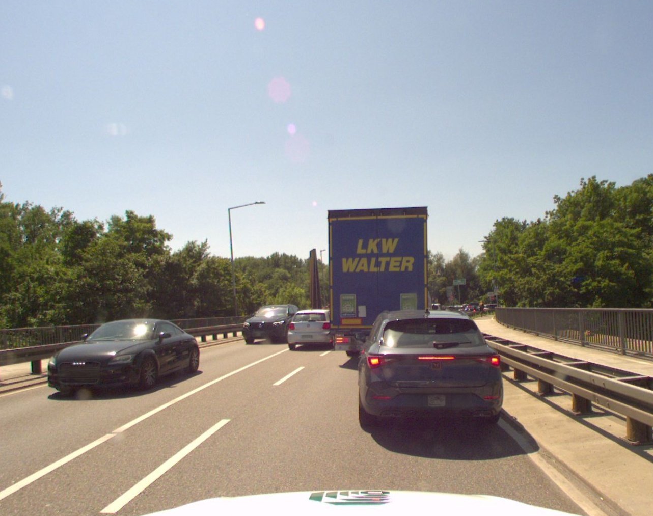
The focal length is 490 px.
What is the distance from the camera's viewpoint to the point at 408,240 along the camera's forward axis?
12710 mm

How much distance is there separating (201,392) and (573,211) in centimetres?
6770

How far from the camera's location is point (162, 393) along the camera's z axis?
351 inches

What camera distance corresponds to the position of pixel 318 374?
1090 cm

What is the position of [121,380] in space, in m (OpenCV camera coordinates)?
(-3.77, 2.25, 9.10)

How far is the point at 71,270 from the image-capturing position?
3061 cm

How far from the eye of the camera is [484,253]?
6029 centimetres

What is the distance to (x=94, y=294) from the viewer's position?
29782 mm

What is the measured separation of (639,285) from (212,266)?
41.8 m

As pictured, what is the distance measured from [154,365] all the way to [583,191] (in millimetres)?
64742

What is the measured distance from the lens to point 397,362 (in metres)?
5.39

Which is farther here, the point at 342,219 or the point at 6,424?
the point at 342,219

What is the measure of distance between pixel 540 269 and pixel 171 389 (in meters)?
44.9

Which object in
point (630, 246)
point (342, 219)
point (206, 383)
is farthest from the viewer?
point (630, 246)

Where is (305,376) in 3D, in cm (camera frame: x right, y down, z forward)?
(-45, 255, 1055)

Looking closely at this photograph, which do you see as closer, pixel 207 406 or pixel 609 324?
pixel 207 406

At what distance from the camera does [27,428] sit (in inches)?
258

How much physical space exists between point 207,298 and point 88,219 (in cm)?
1000

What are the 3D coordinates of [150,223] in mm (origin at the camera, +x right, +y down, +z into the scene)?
(-12692, -2332, 36562)

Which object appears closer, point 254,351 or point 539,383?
point 539,383

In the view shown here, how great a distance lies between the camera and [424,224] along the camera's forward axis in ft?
41.7

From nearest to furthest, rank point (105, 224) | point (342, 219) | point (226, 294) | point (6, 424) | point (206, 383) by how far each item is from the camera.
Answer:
1. point (6, 424)
2. point (206, 383)
3. point (342, 219)
4. point (226, 294)
5. point (105, 224)

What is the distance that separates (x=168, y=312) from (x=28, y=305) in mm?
12288
